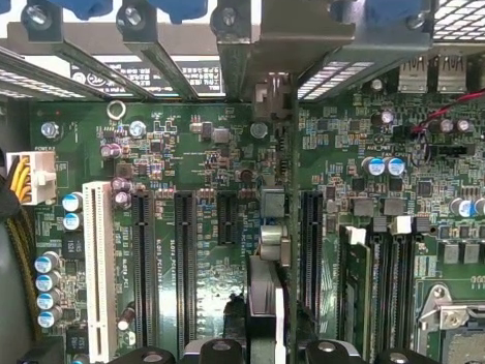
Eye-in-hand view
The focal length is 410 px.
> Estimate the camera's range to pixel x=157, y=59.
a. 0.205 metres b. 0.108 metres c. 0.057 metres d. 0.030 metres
b
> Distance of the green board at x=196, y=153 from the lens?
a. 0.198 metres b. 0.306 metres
a
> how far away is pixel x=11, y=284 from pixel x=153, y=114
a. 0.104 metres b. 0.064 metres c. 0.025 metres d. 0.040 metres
a
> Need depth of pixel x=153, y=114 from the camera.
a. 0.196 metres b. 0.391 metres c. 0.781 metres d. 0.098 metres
a
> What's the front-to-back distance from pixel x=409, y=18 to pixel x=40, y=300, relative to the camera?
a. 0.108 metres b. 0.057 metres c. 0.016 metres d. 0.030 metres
a
